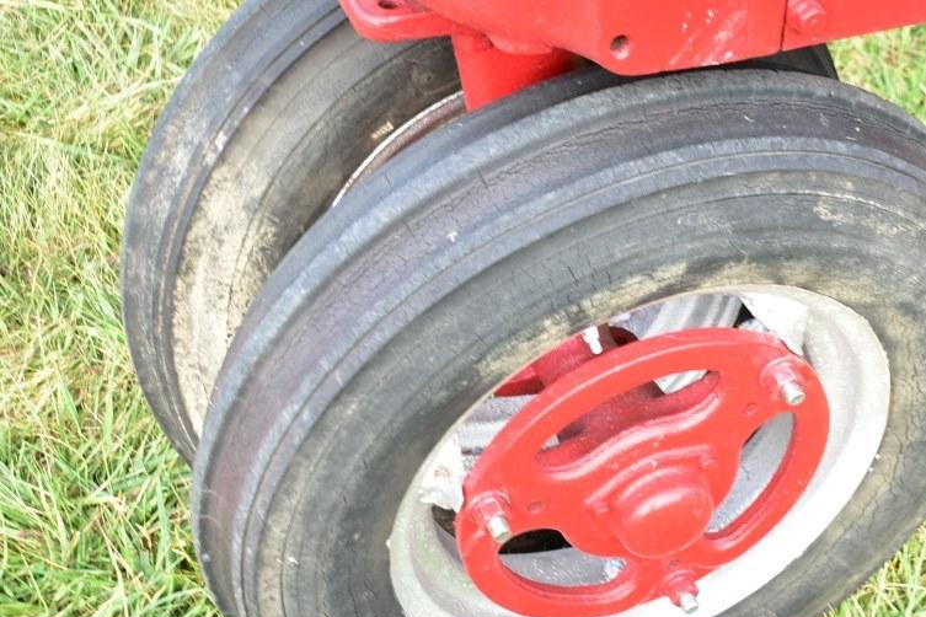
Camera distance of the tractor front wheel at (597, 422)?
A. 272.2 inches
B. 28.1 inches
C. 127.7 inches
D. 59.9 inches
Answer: D
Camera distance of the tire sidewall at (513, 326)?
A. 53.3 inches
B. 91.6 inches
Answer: A
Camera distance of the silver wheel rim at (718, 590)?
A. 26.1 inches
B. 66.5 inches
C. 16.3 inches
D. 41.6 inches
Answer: B
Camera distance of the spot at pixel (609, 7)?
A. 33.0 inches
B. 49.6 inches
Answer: B
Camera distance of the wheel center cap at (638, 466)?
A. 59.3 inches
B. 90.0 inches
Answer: A
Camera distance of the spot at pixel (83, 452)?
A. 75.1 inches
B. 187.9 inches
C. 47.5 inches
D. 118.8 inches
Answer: A
